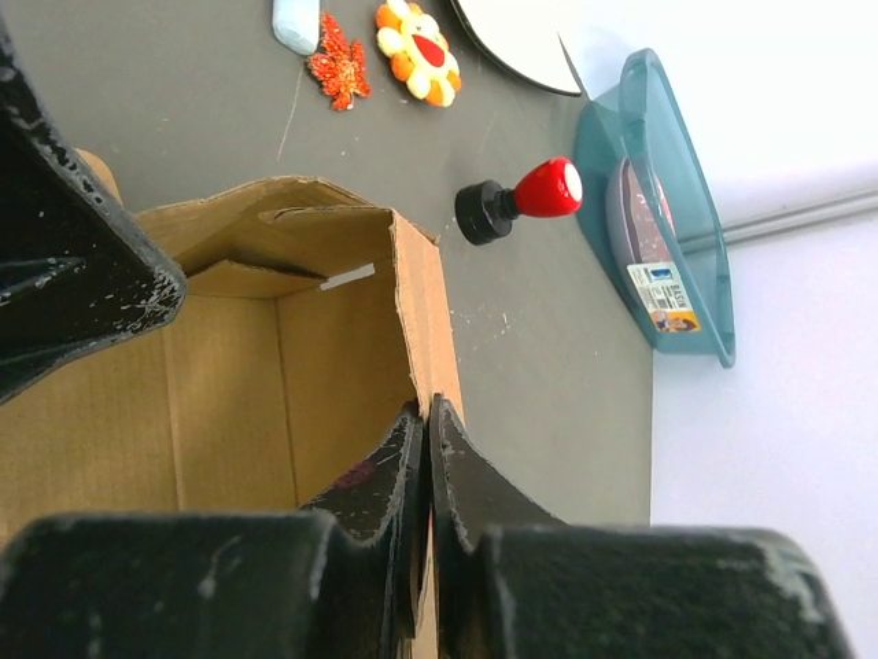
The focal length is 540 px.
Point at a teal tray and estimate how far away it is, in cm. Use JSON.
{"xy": [635, 124], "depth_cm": 48.4}
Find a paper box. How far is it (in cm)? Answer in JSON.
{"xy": [239, 408], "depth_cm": 20.4}
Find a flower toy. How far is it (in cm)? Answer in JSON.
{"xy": [413, 41], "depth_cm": 31.7}
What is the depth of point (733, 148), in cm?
69.1
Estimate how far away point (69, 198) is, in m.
0.07
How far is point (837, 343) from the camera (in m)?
0.62
